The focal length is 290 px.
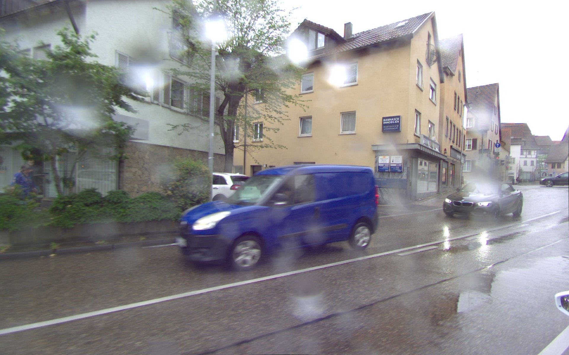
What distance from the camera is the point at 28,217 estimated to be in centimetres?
602

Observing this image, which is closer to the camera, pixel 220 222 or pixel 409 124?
pixel 220 222

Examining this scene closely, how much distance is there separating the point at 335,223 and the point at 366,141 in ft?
39.6

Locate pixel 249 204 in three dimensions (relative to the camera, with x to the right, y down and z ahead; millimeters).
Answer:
(-685, 439, 5423)

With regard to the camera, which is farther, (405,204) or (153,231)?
(405,204)

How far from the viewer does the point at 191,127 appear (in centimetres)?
1323

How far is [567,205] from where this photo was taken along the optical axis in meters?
14.6

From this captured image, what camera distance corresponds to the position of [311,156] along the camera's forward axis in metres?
19.3

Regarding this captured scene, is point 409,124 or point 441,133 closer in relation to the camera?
point 409,124

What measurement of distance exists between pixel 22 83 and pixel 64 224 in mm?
2881

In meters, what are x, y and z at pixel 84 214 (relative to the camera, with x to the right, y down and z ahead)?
(-4.51, 0.75, 6.52)

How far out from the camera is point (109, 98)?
272 inches

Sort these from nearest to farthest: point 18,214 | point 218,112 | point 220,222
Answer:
point 220,222, point 18,214, point 218,112

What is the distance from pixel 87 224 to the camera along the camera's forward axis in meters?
6.51

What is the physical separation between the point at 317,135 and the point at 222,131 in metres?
6.84

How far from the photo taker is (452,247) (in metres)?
11.2

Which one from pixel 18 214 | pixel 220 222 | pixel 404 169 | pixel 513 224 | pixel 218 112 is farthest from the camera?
pixel 404 169

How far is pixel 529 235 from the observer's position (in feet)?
26.2

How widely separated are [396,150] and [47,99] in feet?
48.4

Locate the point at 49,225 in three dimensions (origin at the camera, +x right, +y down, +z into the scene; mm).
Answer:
(-5027, 935, 6198)

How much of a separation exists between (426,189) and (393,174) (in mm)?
5283

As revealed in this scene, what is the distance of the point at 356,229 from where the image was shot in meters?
6.17

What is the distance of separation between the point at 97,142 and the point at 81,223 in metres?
1.88
